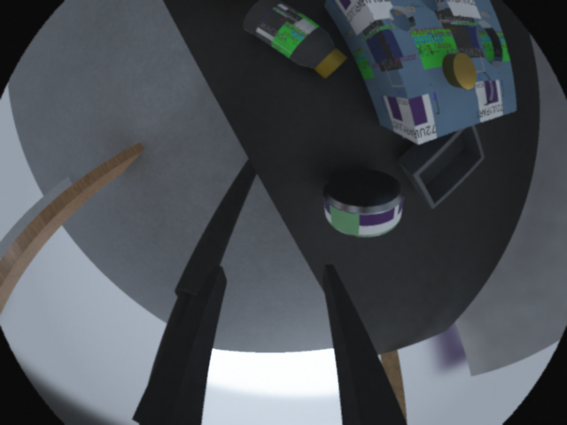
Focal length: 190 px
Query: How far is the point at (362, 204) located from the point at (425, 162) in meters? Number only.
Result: 0.095
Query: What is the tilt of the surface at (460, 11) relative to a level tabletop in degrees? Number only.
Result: 0
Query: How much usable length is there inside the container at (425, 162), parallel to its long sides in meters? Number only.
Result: 0.097
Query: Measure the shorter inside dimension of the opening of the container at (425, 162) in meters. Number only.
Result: 0.055
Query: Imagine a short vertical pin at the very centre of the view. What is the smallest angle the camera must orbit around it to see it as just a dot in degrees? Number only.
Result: 36
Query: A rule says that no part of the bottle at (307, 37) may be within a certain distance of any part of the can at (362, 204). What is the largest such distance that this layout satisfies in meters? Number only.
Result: 0.106
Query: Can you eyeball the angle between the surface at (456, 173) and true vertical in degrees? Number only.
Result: 0
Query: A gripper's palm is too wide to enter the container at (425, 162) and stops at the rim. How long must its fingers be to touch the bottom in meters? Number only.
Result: 0.036
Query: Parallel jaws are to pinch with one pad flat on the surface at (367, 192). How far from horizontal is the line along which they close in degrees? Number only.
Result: 0
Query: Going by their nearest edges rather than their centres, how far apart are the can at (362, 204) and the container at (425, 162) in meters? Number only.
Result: 0.018
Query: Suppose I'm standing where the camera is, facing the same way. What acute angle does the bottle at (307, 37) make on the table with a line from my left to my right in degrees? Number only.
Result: 39
